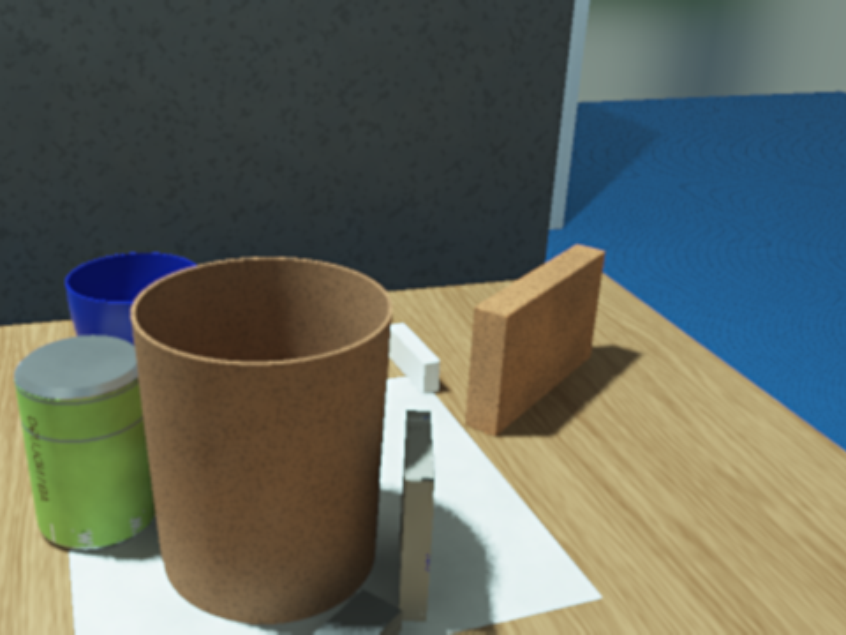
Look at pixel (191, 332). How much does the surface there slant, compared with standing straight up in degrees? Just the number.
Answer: 1
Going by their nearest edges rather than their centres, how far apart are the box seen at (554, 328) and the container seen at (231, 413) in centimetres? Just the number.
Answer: 12.9
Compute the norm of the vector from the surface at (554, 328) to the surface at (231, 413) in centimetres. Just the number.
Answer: 34.3
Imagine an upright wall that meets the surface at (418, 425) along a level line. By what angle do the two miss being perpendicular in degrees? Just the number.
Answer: 0
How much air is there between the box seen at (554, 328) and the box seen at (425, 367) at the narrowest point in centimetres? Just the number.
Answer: 4.3
